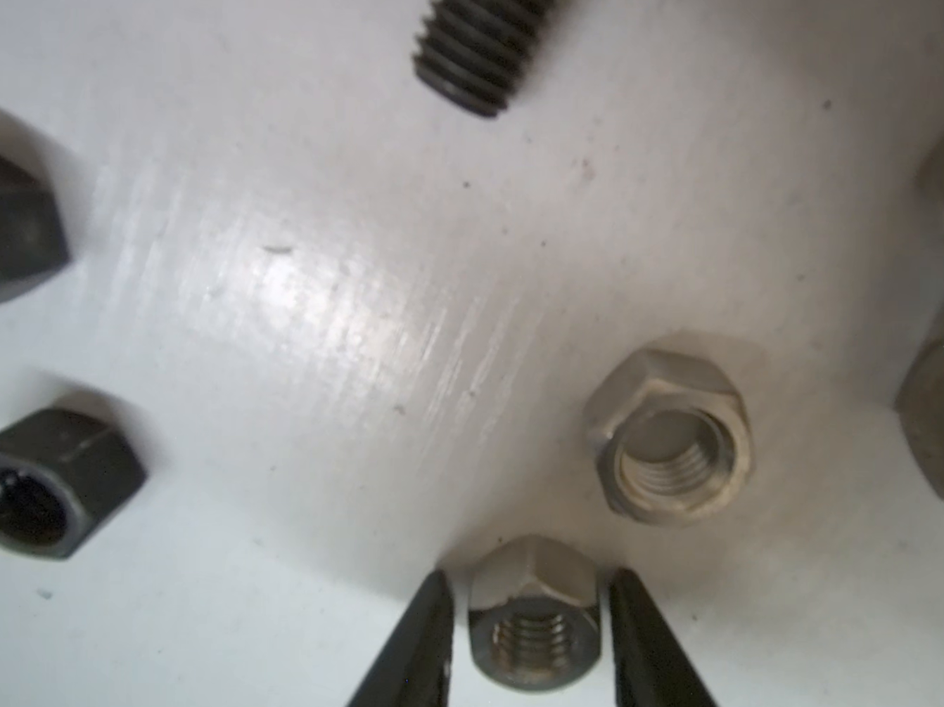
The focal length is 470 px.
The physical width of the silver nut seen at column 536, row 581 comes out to 24 mm.
